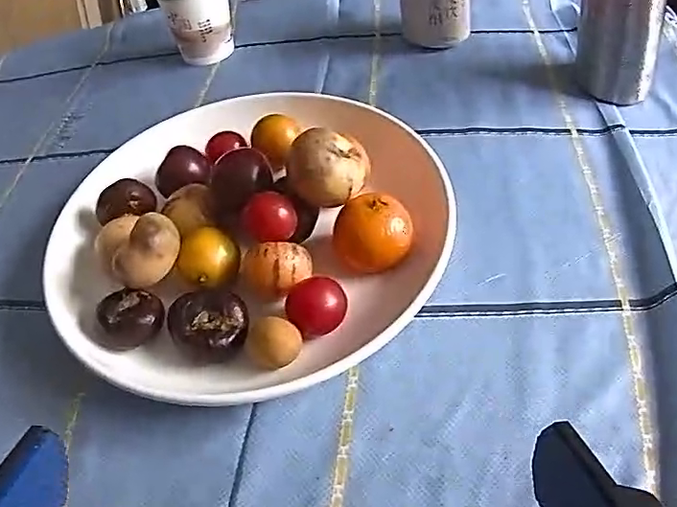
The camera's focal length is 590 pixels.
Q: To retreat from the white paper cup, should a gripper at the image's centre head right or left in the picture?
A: right
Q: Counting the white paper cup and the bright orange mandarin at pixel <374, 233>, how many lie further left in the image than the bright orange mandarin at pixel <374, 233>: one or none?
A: one
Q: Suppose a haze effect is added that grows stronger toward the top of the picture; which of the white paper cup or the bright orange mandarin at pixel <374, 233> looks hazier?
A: the white paper cup
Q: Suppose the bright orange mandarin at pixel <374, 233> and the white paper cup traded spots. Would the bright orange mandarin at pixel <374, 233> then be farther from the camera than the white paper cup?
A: yes
